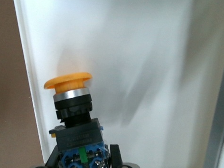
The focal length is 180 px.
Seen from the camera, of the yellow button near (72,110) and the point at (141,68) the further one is the point at (141,68).
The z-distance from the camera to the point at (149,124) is 24.9 centimetres.
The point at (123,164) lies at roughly 12.4 centimetres from the camera.
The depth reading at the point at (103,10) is 19.0 centimetres.
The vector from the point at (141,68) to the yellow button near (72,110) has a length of 11.2 centimetres.
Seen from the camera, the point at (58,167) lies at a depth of 13.0 centimetres.
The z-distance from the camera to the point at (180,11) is 20.4 centimetres.
